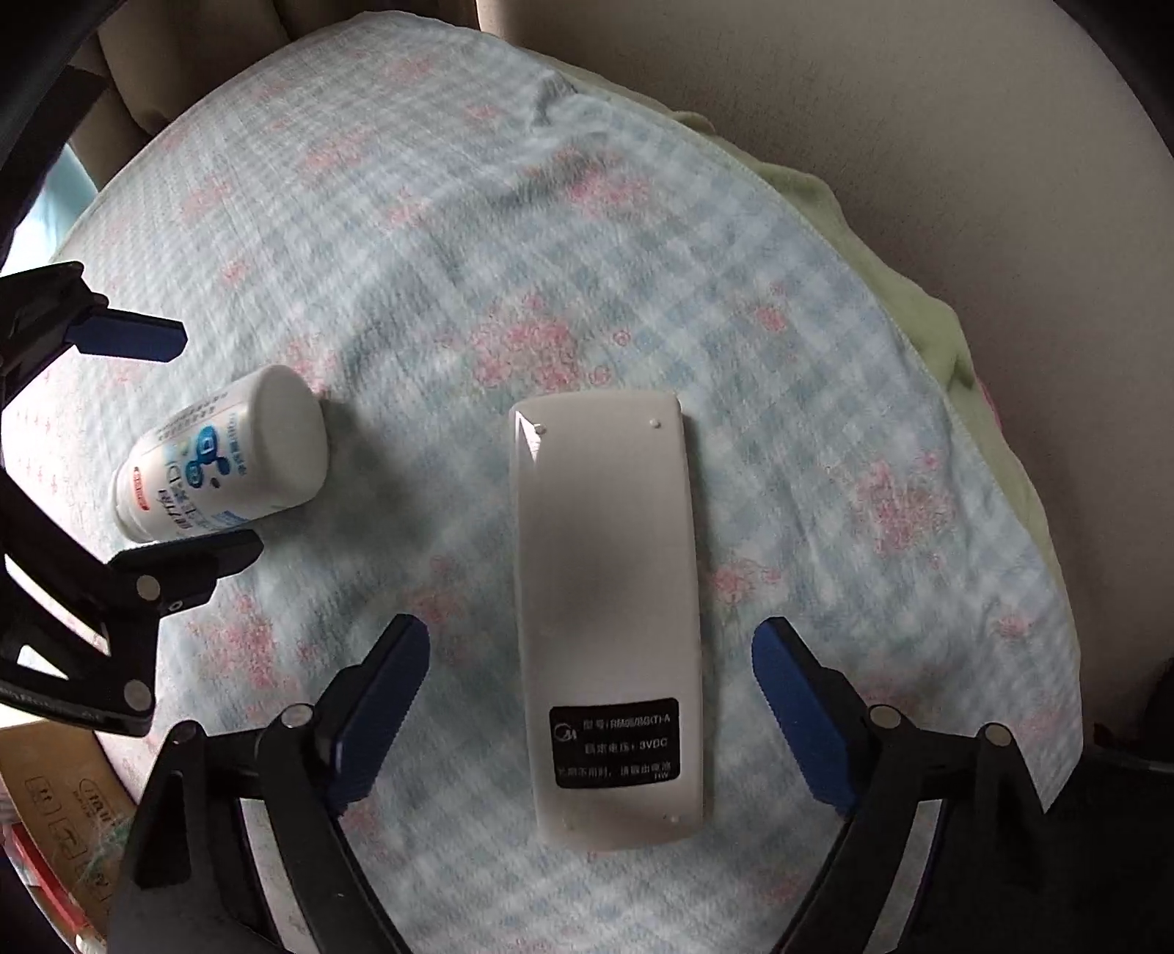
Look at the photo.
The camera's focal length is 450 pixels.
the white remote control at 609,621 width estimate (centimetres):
6.2
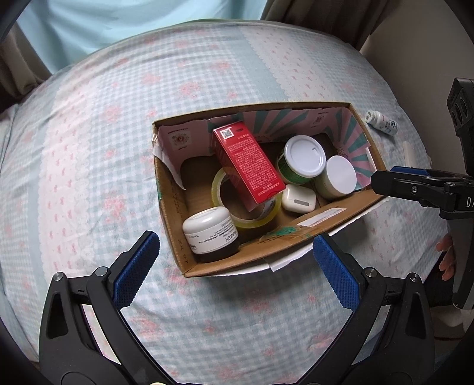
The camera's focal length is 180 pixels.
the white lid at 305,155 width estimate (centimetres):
7.0
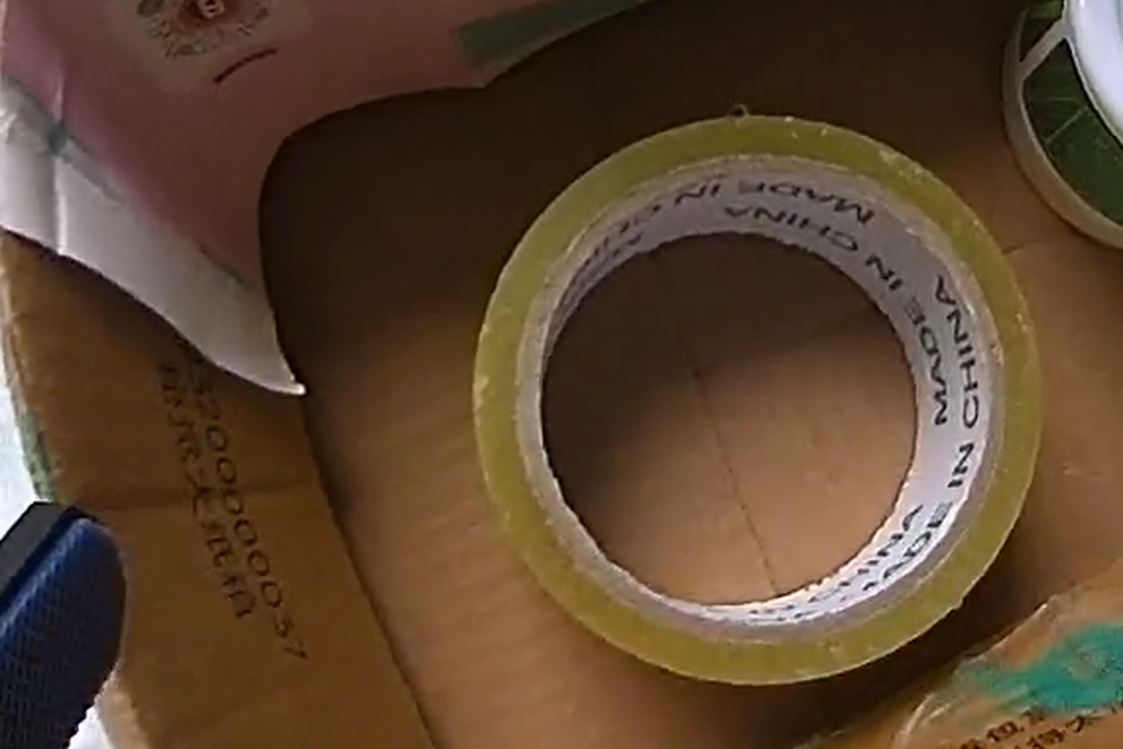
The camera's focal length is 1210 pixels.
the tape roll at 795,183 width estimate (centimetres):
8.9
